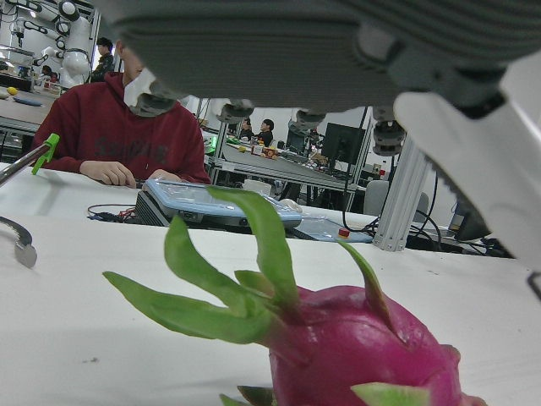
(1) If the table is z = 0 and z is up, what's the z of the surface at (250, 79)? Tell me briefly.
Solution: It's 195 mm up.
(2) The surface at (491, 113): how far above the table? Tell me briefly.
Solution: It's 198 mm up.
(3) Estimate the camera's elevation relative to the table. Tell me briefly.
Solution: The camera is at 184 mm.
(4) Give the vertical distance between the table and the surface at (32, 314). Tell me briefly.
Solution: It's 0 mm up.
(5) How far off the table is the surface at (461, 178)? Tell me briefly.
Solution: Its height is 184 mm.
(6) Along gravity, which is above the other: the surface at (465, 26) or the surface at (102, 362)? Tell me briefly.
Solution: The surface at (465, 26) is higher.
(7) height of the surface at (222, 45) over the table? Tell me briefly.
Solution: Its height is 199 mm.
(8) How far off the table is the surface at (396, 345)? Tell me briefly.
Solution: It's 92 mm up.
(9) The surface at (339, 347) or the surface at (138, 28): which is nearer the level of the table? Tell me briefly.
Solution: It's the surface at (339, 347).
